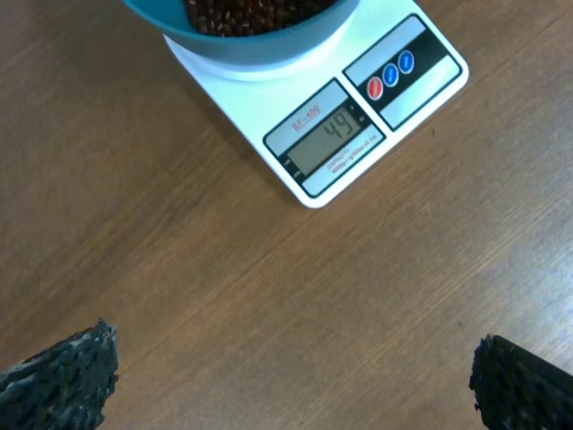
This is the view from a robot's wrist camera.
So how far away from us is the spot at pixel [369, 305] in this picture? No need to be exact. Spell it out.

Eleven inches.

Say whether the spot at pixel [127, 335] is located less than 20 inches from the camera that shot this. Yes or no?

Yes.

I want to know how far the spot at pixel [369, 305] is from the spot at pixel [127, 335]. No need to be exact. Spell it out.

Seven inches.

what depth is the spot at pixel [277, 268] at
No need to be exact. Spell it out.

Eleven inches.

